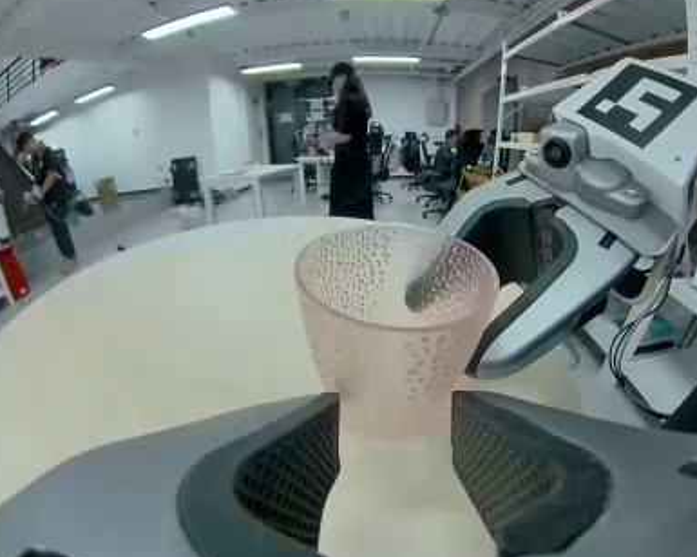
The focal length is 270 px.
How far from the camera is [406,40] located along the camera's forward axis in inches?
150.17

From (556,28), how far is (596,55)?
66.2 cm

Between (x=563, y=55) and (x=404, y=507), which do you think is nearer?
(x=404, y=507)

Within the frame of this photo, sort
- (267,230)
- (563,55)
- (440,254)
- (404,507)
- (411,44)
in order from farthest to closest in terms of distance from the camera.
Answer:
(411,44), (563,55), (267,230), (404,507), (440,254)

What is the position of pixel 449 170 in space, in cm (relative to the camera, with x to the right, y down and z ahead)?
(132.8, -144.6, 329.2)

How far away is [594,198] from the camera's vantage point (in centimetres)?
9.6

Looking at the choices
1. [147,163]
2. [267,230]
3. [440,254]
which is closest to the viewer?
[440,254]

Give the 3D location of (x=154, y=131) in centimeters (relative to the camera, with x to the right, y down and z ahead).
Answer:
(-377.9, -268.1, 434.8)

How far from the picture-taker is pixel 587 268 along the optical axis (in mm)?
93

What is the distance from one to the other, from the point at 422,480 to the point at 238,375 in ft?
0.756

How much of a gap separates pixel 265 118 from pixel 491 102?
4560 millimetres

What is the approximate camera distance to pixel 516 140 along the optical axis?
183.1 centimetres

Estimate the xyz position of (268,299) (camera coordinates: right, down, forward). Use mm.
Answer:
(-133, 35, 458)

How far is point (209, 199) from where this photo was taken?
7.180 ft

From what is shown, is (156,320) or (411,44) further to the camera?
(411,44)

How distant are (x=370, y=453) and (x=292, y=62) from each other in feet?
19.484

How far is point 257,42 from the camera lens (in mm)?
3766

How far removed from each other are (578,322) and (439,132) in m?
5.626

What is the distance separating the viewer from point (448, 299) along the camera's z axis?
0.132 m

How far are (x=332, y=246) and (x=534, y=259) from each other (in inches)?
4.98

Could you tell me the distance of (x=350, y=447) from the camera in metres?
0.224

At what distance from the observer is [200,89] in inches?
159.75
